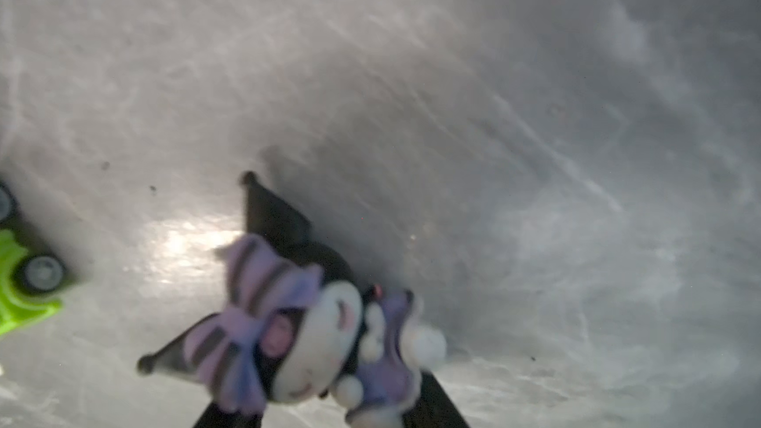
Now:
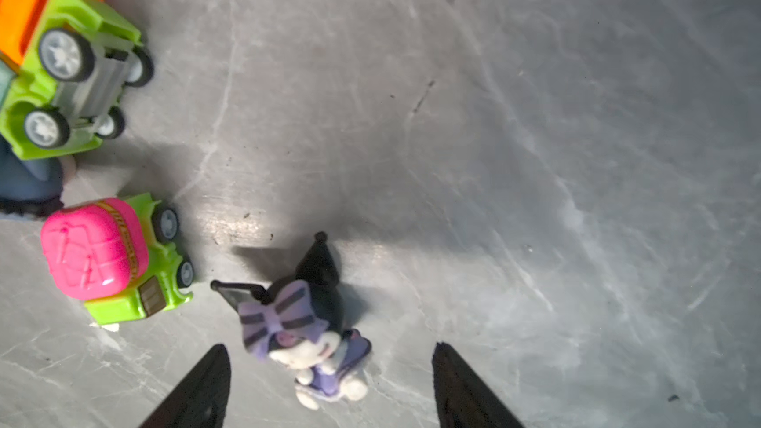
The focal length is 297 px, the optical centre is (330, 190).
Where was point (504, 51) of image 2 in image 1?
out of view
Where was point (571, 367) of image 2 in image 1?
[667, 294]
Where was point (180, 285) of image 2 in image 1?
[26, 290]
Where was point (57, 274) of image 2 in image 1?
out of view
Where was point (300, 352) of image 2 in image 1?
moved
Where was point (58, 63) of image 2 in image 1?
out of view
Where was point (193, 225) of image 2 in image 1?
[38, 200]
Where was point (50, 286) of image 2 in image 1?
out of view
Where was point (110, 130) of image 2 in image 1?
out of view
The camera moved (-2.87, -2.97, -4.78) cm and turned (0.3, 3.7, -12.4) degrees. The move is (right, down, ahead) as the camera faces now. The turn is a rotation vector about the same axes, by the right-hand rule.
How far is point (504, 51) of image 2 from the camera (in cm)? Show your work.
Same point in image 1: out of view, so can't triangulate
Estimated depth ≈ 10.7 cm
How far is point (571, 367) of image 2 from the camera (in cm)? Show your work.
Same point in image 1: (667, 294)
Lens distortion: small, but non-square pixels can throw off triangulation
Estimated depth ≈ 15.0 cm
